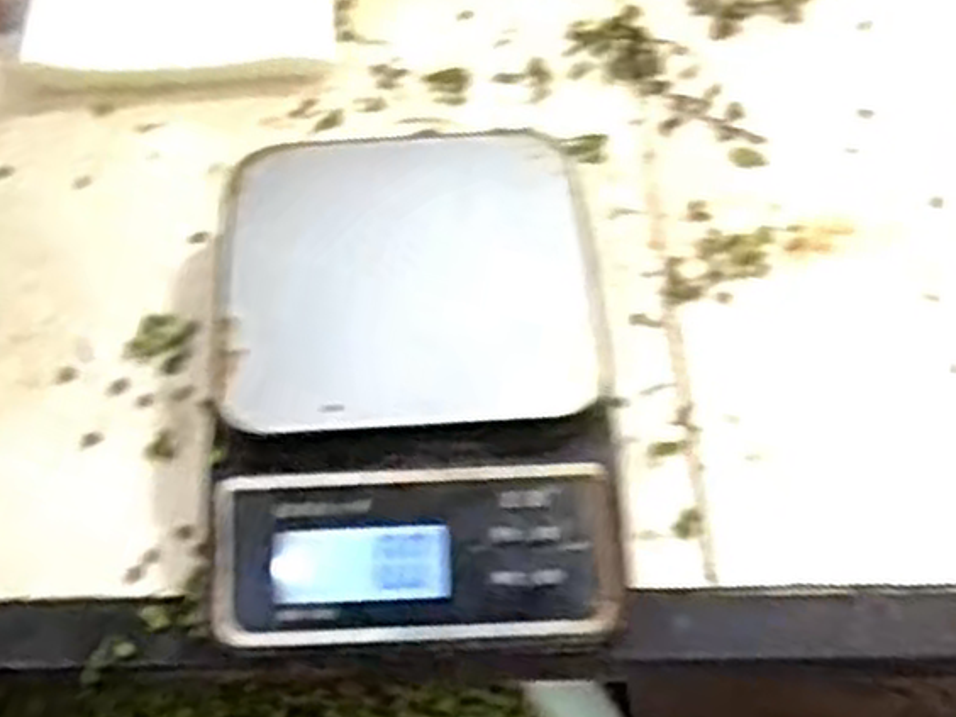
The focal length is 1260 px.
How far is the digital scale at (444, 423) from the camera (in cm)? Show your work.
Edges: (428, 133), (428, 644)
Real size ≈ 20.2 cm
Size in the image = 644 − 133 = 511 px
Depth = focal length × real size / size in the image = 1260 × 20.2 / 511 = 49.8 cm
